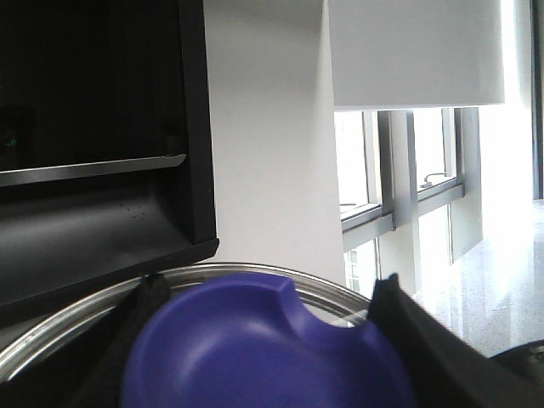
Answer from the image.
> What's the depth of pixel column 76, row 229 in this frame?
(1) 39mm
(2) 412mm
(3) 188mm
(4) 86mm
(2)
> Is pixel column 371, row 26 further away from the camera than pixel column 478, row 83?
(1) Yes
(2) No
(2)
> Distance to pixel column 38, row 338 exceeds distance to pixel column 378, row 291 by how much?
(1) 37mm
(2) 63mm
(1)
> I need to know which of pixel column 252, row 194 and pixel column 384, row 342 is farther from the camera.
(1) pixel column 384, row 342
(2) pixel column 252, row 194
(2)
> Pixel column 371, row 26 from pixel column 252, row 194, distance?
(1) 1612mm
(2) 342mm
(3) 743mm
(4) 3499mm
(3)
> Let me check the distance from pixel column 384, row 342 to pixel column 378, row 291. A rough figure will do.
12mm.
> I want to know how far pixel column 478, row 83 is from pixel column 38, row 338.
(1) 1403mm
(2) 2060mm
(2)
